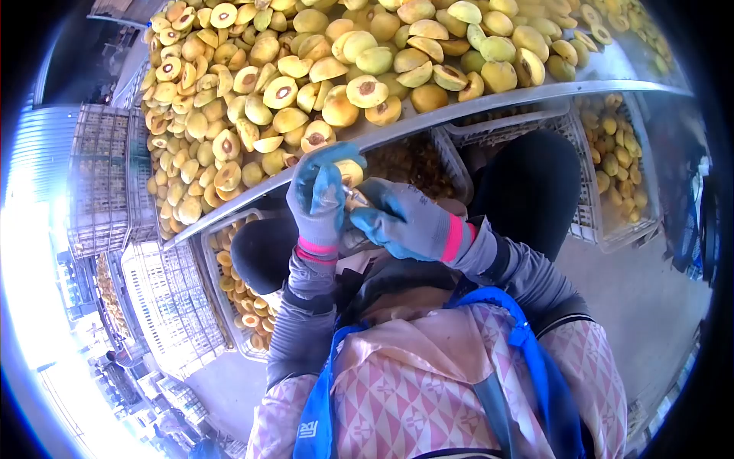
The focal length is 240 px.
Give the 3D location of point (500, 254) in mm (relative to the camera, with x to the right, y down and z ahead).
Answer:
(159, 31, 231)

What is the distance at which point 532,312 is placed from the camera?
223 mm

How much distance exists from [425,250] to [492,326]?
113 millimetres

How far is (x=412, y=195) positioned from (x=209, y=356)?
913mm

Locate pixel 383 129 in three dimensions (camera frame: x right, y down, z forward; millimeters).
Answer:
(36, -146, 329)

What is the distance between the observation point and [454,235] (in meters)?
0.221

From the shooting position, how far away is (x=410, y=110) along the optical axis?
35.1 cm

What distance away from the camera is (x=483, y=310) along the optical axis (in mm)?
234

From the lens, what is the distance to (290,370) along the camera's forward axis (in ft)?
0.901

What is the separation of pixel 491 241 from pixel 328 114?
30.0 cm

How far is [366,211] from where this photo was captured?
0.242 meters

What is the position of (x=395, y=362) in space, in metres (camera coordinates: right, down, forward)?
(0.035, 0.135, 0.204)

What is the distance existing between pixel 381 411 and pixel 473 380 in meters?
0.087

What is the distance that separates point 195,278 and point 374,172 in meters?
0.805

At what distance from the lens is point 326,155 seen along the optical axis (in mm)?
232

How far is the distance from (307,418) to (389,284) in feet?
0.802

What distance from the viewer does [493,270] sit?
231 mm

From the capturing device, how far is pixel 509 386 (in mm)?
126
